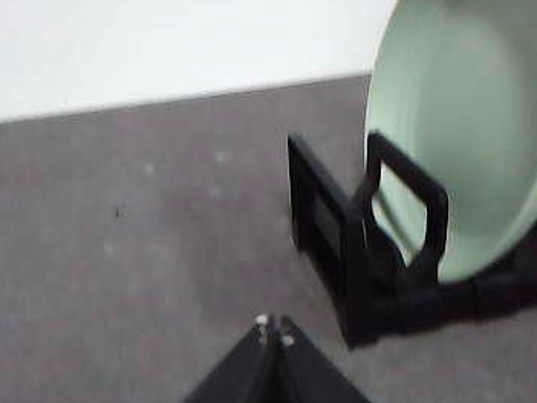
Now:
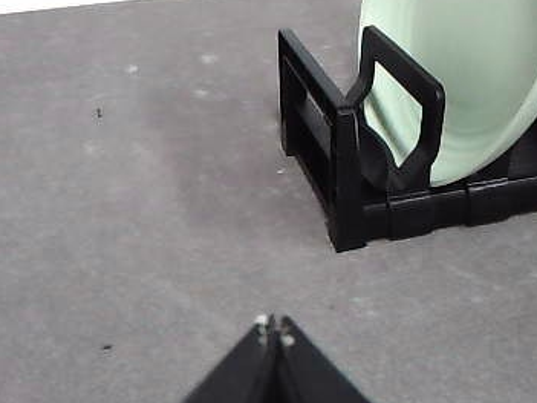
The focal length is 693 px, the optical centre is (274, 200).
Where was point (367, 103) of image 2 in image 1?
[375, 201]
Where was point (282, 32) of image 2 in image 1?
[291, 137]
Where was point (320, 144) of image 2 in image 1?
[330, 244]
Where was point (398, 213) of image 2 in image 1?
[408, 310]
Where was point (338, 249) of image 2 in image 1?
[351, 346]
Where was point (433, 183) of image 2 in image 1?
[442, 280]
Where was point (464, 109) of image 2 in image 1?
[469, 208]
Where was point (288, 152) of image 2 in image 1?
[300, 248]
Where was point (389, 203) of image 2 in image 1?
[399, 300]
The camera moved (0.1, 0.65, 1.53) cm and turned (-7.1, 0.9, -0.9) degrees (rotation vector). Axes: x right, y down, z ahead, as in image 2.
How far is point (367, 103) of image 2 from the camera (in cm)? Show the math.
Same point in image 1: (375, 201)
Lens distortion: small
Corrected for the turn = (375, 201) rotated by (7.1, -0.9, 0.9) degrees = (365, 116)
Disparity in y = 116 - 103 = 13 px
Pixels from centre = 116 - 200 = -84 px
Depth = (focal length × move down - pixels from centre × move ahead) / disparity = (693 × 0.65 - (-84) × 1.53) / 13 = (450.45 - (-128.52)) / 13 = 578.97 / 13 = 44.5 cm
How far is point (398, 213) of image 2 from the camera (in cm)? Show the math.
Same point in image 1: (408, 310)
Lens distortion: small
Corrected for the turn = (408, 310) rotated by (7.1, -0.9, 0.9) degrees = (394, 225)
Disparity in y = 225 - 213 = 12 px
Pixels from centre = 225 - 200 = 25 px
Depth = (focal length × move down - pixels from centre × move ahead) / disparity = (693 × 0.65 - 25 × 1.53) / 12 = (450.45 - 38.25) / 12 = 412.2 / 12 = 34.4 cm
